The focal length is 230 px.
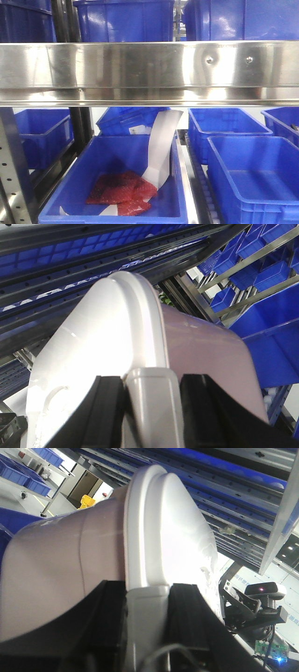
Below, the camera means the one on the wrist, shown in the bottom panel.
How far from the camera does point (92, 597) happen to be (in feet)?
0.320

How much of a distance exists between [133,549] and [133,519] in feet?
0.053

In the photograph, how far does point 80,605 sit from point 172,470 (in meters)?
0.511

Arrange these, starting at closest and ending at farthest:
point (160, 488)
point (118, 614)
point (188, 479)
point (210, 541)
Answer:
point (118, 614) < point (160, 488) < point (210, 541) < point (188, 479)

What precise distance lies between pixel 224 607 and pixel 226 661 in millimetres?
375

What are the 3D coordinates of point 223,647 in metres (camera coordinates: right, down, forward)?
(0.024, 0.030, 0.072)

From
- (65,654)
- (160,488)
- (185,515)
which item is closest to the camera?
(65,654)

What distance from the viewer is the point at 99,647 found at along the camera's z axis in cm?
7.3

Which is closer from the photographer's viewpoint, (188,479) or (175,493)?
(175,493)

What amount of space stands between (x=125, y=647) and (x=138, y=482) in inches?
3.47

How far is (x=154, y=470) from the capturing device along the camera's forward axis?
0.481ft

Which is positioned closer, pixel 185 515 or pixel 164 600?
pixel 164 600

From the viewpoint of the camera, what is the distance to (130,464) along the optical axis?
74.1 centimetres

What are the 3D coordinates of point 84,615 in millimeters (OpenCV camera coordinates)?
(-22, 24, 85)

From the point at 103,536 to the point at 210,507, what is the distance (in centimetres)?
56.7

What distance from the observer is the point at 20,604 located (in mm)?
187

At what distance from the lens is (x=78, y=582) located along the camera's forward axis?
0.156 meters

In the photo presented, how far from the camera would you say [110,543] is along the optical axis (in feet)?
0.472

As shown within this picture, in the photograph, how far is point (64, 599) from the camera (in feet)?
0.529

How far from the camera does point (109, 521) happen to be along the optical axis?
15.0cm

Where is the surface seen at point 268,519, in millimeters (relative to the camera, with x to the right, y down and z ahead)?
(285, -71, 537)

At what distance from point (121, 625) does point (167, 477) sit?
99 millimetres

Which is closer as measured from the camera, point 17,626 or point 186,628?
point 186,628
